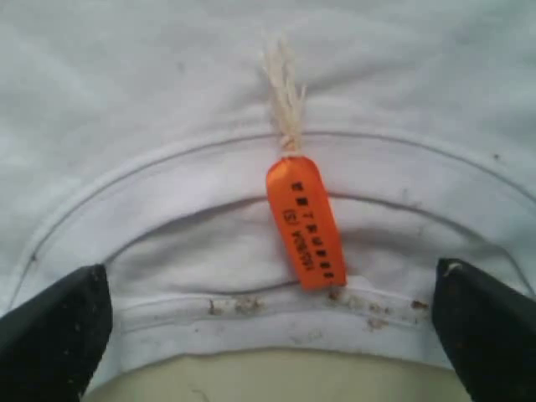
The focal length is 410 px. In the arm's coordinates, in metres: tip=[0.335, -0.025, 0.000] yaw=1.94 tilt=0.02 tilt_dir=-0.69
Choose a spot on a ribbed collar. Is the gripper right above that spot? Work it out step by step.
Ribbed collar: at (209, 315)
Where the gripper would land: (272, 278)
Gap right in the image ≈ -0.020 m
Gap up in the image ≈ -0.016 m
Image right, in the arm's axes = (cos(yaw), sin(yaw)) = (cos(1.94), sin(1.94)) = (-0.361, 0.933)
Image up, in the arm's axes = (-sin(yaw), cos(yaw)) = (-0.933, -0.361)
Move = gap right × image right + gap up × image up = -0.020 × (-0.361, 0.933) + (-0.016) × (-0.933, -0.361) = (0.022, -0.013) m
New position = tip + move = (0.335, -0.025) + (0.022, -0.013) = (0.357, -0.038) m
Length of the move = √(0.022² + (-0.013)²) = 0.026 m
Lined up (within 0.02 m)? 0.026 ≥ 0.02, so no
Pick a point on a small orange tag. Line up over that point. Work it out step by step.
Small orange tag: at (306, 222)
Where the gripper would land: (272, 278)
Gap right in the image ≈ 0.008 m
Gap up in the image ≈ 0.025 m
Image right, in the arm's axes = (cos(yaw), sin(yaw)) = (cos(1.94), sin(1.94)) = (-0.361, 0.933)
Image up, in the arm's axes = (-sin(yaw), cos(yaw)) = (-0.933, -0.361)
Move = gap right × image right + gap up × image up = 0.008 × (-0.361, 0.933) + 0.025 × (-0.933, -0.361) = (-0.026, -0.002) m
New position = tip + move = (0.335, -0.025) + (-0.026, -0.002) = (0.309, -0.027) m
Length of the move = √((-0.026)² + (-0.002)²) = 0.026 m
Lined up to begin with (within 0.02 m)? 0.026 ≥ 0.02, so no
